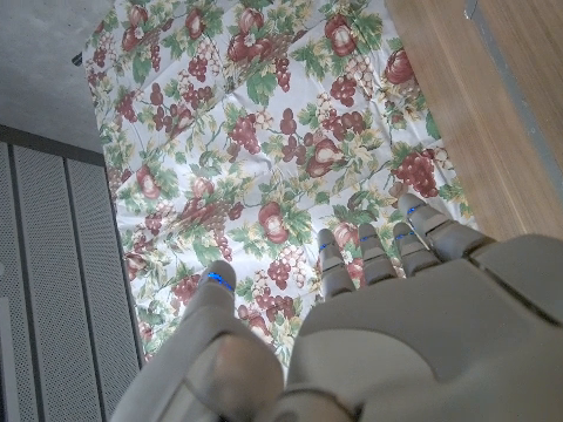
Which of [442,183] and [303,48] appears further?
[303,48]

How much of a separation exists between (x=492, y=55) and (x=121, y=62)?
95.8cm

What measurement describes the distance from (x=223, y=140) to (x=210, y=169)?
0.078 m

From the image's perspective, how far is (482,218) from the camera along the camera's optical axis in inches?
15.32

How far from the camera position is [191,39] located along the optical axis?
29.59 inches

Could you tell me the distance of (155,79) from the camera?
796 millimetres

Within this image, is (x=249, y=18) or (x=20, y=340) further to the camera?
(x=20, y=340)

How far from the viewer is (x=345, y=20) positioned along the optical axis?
1.894 feet

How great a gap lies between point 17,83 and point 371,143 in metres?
1.310

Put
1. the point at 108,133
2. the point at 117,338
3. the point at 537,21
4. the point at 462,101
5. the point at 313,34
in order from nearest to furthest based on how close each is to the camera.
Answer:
the point at 537,21
the point at 462,101
the point at 313,34
the point at 108,133
the point at 117,338

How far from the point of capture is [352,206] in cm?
51.2

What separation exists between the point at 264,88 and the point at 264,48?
112 mm

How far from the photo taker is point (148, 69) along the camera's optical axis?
2.654 ft

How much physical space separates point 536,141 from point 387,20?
45.3 cm

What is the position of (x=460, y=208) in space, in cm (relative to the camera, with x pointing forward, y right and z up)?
(43.8, 32.8, 0.5)

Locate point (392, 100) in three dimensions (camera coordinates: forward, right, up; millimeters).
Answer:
(533, 236, 214)

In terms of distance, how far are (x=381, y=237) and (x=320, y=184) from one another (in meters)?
0.166

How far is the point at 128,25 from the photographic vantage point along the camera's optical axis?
86.6cm

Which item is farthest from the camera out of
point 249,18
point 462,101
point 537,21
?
point 249,18

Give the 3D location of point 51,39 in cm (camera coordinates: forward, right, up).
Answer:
(98.1, -75.0, 51.8)

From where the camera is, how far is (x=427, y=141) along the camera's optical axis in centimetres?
48.5

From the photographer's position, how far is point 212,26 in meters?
0.730
